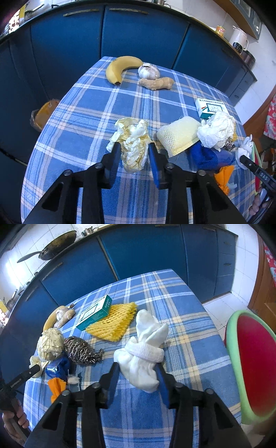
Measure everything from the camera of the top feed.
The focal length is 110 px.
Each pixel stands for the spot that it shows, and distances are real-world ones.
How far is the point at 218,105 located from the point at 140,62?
0.805 ft

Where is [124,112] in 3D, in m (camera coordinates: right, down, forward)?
(-0.019, -0.008, 0.181)

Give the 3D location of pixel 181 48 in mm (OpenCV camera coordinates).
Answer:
(235, -352, 422)

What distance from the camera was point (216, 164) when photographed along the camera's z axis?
0.11 meters

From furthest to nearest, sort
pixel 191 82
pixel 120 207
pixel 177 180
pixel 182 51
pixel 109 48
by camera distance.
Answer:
pixel 182 51, pixel 109 48, pixel 191 82, pixel 120 207, pixel 177 180

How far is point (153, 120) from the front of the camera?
18.2 cm

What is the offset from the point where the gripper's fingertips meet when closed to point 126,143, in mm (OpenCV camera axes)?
(-10, -6, -13)

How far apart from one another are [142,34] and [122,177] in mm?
498

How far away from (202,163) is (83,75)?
0.31 m

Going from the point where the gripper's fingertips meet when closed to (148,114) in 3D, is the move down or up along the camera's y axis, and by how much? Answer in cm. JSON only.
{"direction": "up", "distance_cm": 4.1}

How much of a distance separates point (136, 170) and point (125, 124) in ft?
0.18

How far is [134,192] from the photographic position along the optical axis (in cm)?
10.8

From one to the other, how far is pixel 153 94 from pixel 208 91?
24.2cm

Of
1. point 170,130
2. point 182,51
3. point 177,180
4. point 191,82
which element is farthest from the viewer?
point 182,51

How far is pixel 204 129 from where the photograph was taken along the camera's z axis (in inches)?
4.83

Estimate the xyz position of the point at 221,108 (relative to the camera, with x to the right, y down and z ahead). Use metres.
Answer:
(0.213, -0.024, 0.202)

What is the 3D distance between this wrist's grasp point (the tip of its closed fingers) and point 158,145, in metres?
0.04

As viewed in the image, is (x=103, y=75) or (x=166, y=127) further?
(x=103, y=75)

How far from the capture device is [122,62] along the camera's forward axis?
0.800 feet

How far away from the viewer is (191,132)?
0.14 metres

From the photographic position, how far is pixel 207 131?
0.12 metres

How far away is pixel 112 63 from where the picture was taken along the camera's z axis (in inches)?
8.83

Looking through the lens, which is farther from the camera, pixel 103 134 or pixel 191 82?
pixel 191 82

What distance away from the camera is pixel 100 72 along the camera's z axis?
0.25 meters

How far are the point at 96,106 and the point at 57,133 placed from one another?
8.2cm

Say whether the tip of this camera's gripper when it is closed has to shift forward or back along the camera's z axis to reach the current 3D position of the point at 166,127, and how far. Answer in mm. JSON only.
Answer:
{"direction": "forward", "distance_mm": 23}

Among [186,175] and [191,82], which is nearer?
[186,175]
